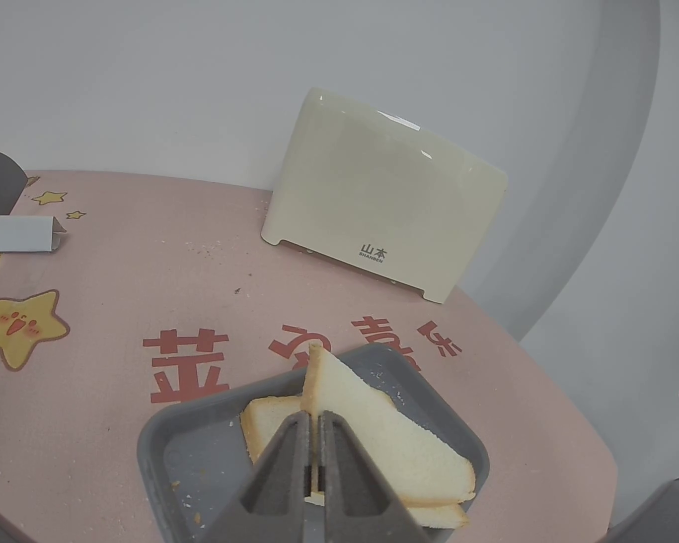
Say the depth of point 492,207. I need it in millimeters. 250 millimeters
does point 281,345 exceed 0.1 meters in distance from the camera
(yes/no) yes
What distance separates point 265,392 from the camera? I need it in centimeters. 11.1 centimeters
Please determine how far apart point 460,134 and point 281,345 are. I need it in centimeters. 64.9 centimeters
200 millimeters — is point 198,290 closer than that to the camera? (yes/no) yes
